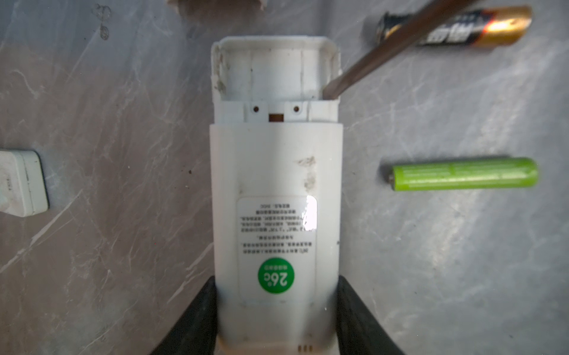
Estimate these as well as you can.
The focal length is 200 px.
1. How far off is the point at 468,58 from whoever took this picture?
7.4 centimetres
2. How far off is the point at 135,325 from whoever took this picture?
17.9 centimetres
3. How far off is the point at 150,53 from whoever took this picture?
12.1 centimetres
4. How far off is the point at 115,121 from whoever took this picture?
14.1 centimetres
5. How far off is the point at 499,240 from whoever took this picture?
8.1 centimetres
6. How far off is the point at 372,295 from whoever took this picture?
10.3 centimetres
